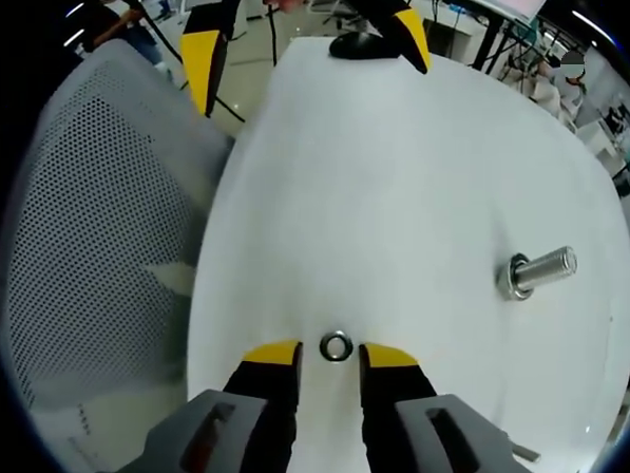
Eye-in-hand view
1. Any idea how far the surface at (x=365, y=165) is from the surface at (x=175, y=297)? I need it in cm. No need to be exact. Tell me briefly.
Best guess: 17 centimetres.
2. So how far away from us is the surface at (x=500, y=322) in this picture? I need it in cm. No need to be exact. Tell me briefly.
About 11 centimetres from the camera.
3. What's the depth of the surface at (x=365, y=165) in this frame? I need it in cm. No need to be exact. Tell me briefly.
The depth is 16 centimetres.
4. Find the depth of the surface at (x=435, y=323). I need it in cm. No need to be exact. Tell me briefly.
Its depth is about 12 centimetres.
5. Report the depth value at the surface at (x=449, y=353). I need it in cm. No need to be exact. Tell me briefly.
Around 11 centimetres.
